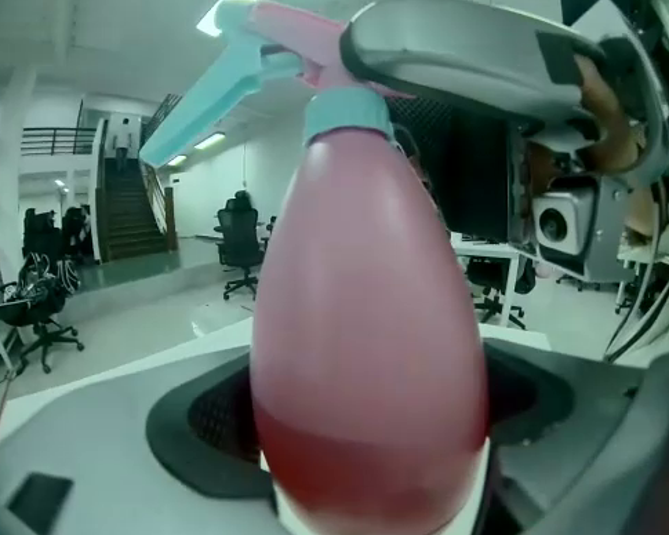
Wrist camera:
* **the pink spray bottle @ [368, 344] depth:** 46 mm
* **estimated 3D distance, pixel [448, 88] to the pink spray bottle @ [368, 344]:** 83 mm
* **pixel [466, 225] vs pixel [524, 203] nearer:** pixel [524, 203]
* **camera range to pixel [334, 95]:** 56 mm
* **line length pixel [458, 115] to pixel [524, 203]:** 55 mm
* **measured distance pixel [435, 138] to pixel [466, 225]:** 48 mm
